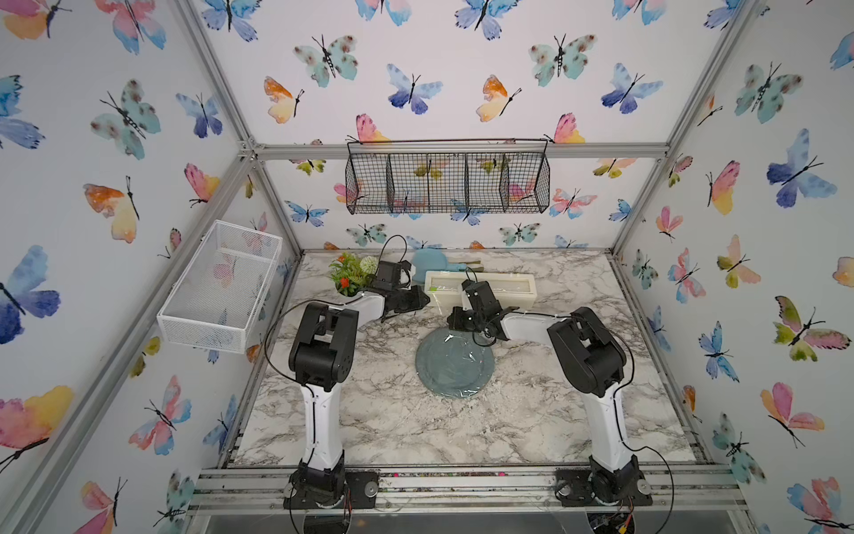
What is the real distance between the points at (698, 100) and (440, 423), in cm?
103.5
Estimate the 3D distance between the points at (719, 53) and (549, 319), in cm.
74.2
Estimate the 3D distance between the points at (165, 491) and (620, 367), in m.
0.920
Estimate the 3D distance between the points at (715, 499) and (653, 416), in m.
0.192
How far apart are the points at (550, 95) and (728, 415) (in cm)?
88.9
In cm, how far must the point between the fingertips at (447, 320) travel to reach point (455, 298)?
7.3
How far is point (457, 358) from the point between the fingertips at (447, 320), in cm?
13.3
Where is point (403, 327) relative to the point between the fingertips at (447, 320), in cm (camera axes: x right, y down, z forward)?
-13.5, 2.1, 0.4
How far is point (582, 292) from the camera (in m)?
1.118
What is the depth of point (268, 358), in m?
0.528
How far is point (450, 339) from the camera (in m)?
0.973
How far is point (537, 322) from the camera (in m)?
0.661
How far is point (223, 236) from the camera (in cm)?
78.2
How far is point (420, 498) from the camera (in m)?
0.747
